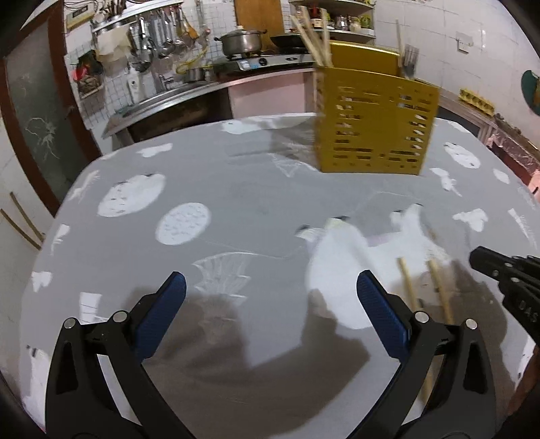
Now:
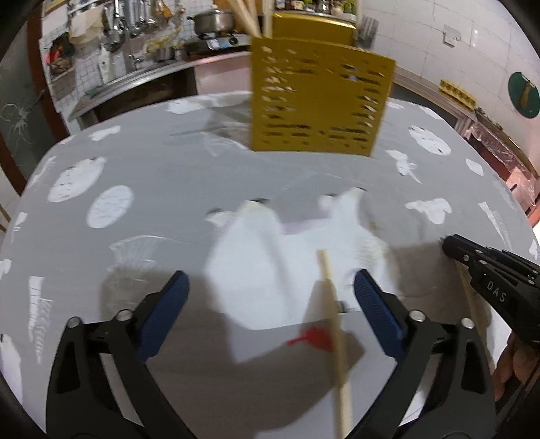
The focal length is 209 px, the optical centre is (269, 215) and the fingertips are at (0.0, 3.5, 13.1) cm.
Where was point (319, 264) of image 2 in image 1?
[399, 269]
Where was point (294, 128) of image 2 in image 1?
[358, 151]
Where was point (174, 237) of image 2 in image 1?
[266, 253]
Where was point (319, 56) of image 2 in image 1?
[379, 86]
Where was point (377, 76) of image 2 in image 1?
[425, 103]
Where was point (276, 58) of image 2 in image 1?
[341, 87]
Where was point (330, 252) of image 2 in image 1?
[406, 259]
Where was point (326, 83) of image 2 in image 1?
[385, 110]
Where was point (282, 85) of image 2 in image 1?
[348, 112]
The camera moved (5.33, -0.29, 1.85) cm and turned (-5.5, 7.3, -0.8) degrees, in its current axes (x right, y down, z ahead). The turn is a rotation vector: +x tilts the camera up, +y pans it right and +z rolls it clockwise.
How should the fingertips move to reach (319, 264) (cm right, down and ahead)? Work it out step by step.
In image 1: (399, 269)
Lens distortion: too large to triangulate
Depth by eye ≈ 14.5 cm
Right of the camera = (x − centre x) × depth ÷ focal length = (319 − 269) × 14.5 ÷ 209 = 3.5 cm
Down from the camera = (y − centre y) × depth ÷ focal length = (264 − 215) × 14.5 ÷ 209 = 3.4 cm
From the fingertips = (right, down, depth) − fingertips = (3.5, 3.4, 14.5) − (0.0, 3.5, 13.1) = (3.5, -0.1, 1.4) cm
Is that point where the fingertips would close? maybe
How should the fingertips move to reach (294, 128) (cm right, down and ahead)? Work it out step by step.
In image 1: (358, 151)
Lens distortion: too large to triangulate
Depth by eye ≈ 21.1 cm
Right of the camera ≈ 2.6 cm
Down from the camera ≈ -9.3 cm
From the fingertips = (right, down, depth) − fingertips = (2.6, -9.3, 21.1) − (0.0, 3.5, 13.1) = (2.6, -12.8, 8.0) cm
Is that point where the fingertips would close? no
